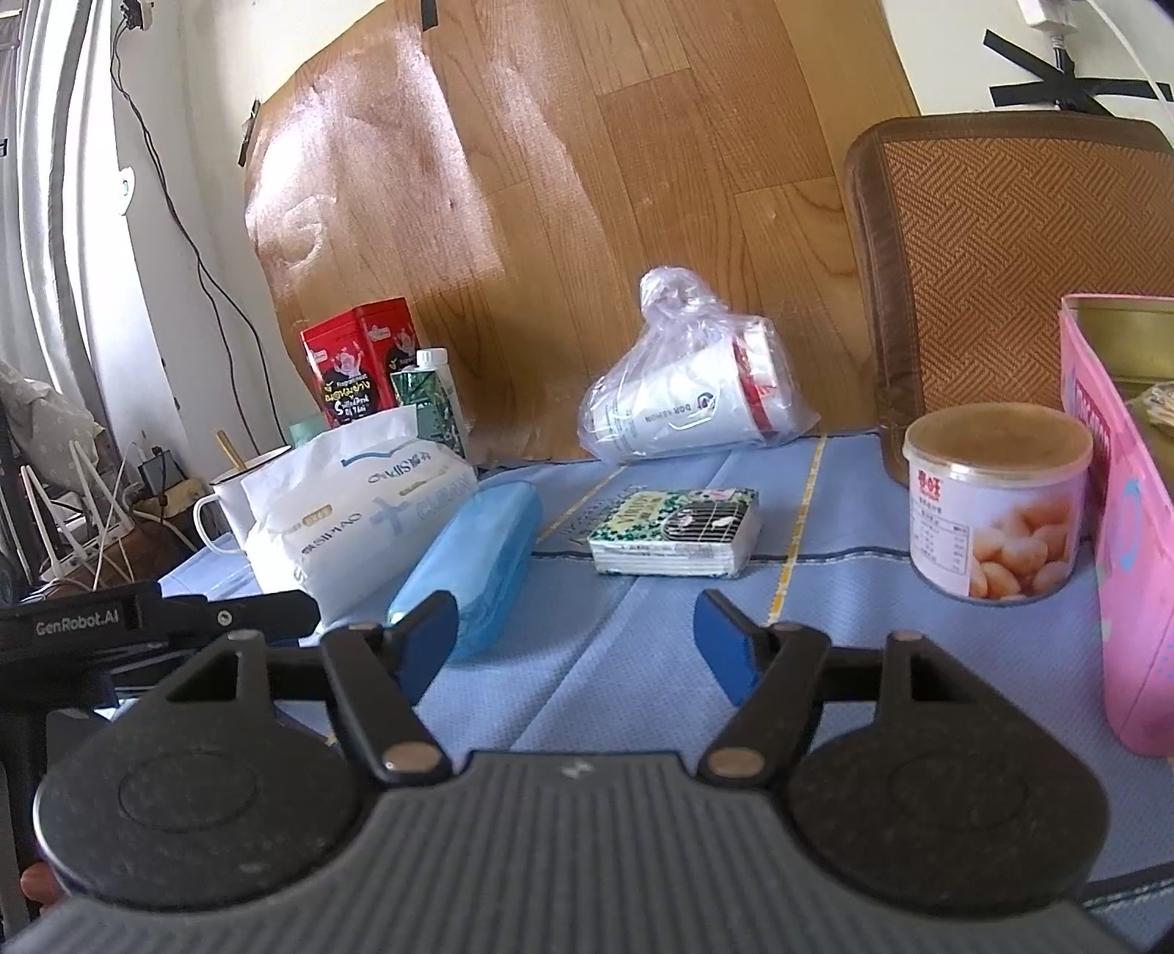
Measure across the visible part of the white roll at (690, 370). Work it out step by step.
Real span ≈ 13.8 cm
Edges: (678, 267), (701, 452)
Apparent span = √((701 - 678)² + (452 - 267)²) = 186 px
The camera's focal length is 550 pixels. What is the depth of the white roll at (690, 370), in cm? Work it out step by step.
Depth = focal length × real span / apparent span = 550 × 13.8 / 186 = 40.8 cm
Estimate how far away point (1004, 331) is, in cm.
29.9
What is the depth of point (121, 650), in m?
0.120
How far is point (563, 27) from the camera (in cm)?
37.5
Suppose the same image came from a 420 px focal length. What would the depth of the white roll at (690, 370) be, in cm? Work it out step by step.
Depth = focal length × real span / apparent span = 420 × 13.8 / 186 = 31.2 cm
